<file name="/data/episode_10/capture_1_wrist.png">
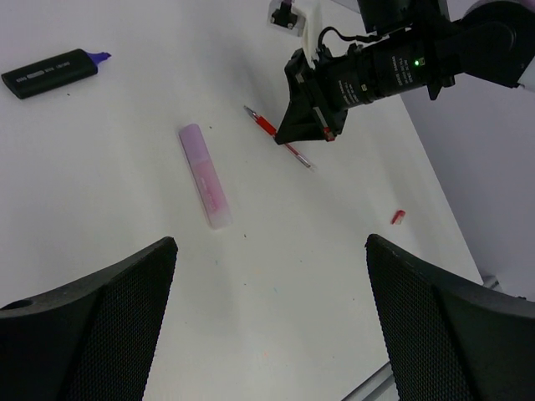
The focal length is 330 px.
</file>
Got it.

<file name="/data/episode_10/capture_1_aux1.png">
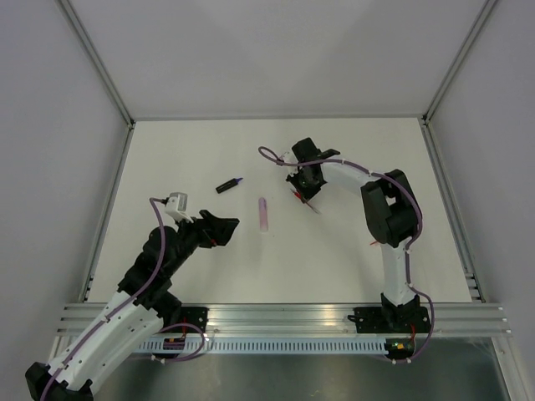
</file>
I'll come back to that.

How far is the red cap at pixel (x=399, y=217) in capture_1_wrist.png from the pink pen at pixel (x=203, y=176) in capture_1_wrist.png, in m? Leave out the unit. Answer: 0.377
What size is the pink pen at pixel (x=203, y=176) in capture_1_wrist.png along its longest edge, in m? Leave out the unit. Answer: 0.117
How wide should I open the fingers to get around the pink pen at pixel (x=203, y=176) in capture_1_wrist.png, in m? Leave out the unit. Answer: 0.025
